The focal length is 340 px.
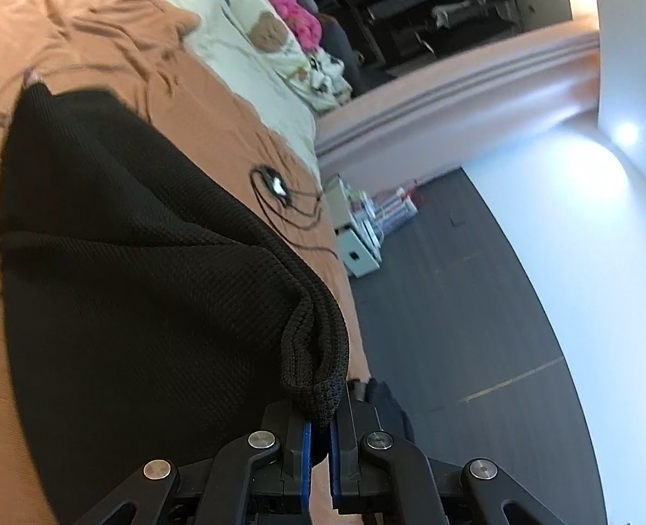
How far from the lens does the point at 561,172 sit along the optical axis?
1636 millimetres

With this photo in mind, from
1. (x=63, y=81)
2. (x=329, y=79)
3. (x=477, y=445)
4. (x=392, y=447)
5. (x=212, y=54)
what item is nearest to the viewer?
(x=392, y=447)

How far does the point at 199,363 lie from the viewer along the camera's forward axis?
0.419ft

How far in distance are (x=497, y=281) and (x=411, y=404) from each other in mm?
758

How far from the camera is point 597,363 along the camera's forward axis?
3.718ft

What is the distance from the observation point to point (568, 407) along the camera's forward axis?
112.0cm

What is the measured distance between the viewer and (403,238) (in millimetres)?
1942

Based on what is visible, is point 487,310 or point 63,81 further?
point 487,310

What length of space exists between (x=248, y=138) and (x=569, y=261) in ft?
5.342

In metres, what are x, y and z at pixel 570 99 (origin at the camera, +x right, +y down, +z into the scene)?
(1.524, -1.039, 1.481)

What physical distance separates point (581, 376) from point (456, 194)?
1.265 m

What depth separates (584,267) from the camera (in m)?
1.360

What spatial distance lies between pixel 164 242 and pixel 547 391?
164.2cm

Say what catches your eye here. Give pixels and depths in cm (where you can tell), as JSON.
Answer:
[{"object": "black cable", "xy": [281, 196]}, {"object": "pale patterned blanket", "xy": [244, 8], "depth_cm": 112.3}, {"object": "black knitted garment", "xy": [123, 256], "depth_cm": 13.1}]

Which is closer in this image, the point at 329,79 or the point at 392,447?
the point at 392,447

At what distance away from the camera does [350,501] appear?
62 mm

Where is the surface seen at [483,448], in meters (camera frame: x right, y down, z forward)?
(0.732, 0.823, 1.223)

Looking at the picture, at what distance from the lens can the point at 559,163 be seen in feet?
5.466
